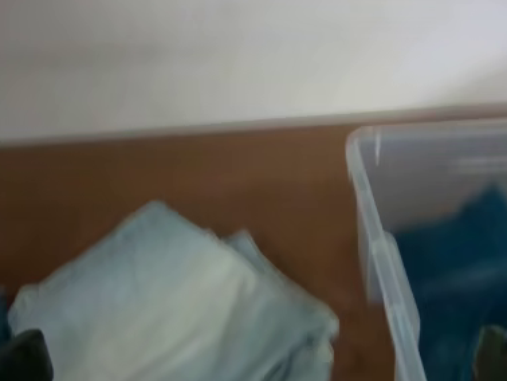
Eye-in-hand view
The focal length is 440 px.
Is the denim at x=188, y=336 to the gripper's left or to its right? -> left
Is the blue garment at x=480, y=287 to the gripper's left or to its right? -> right
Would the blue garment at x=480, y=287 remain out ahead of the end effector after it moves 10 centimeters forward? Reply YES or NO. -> YES.
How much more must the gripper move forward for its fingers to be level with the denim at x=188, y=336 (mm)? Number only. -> 206
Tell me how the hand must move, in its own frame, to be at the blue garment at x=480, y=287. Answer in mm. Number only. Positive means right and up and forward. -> (161, -131, 191)
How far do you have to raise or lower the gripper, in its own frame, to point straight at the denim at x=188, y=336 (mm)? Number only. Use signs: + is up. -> -193
